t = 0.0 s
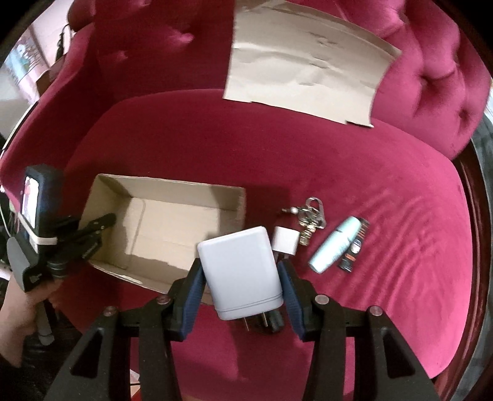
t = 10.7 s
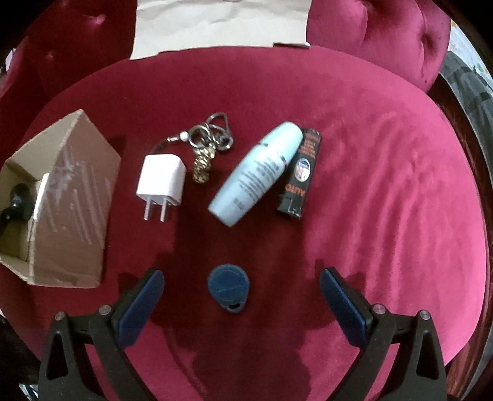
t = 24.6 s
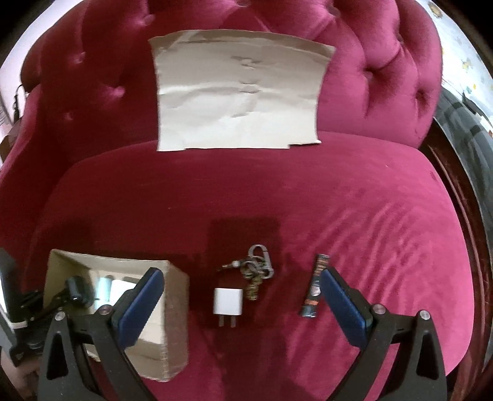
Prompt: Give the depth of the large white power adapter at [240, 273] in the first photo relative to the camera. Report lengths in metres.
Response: Approximately 0.103 meters.

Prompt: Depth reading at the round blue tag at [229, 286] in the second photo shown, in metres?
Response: 0.114 meters or so.

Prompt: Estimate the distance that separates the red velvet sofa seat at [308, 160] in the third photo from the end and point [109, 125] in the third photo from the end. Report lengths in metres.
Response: approx 0.447 meters

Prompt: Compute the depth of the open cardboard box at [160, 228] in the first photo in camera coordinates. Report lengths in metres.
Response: The open cardboard box at [160, 228] in the first photo sits about 0.242 meters away.

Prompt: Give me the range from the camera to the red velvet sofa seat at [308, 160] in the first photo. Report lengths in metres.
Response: Somewhere near 0.272 meters.

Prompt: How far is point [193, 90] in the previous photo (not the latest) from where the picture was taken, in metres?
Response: Maybe 0.167 meters.

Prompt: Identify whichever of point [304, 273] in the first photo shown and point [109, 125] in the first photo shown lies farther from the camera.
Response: Probably point [109, 125] in the first photo shown.

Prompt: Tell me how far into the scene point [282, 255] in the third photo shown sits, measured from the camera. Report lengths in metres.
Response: The camera is 0.227 meters from point [282, 255] in the third photo shown.

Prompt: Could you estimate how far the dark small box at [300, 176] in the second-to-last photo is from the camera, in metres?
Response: It's roughly 0.128 meters from the lens.

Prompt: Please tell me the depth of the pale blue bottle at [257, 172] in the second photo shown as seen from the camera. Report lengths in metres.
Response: Depth: 0.116 meters.

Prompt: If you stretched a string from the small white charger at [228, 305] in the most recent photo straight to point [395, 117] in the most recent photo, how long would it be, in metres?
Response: 0.519 meters

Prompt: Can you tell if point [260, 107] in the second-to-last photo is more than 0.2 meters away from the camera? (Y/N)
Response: N

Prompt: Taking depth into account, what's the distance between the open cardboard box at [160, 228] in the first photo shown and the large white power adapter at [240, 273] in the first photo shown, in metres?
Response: About 0.180 meters, straight-line.

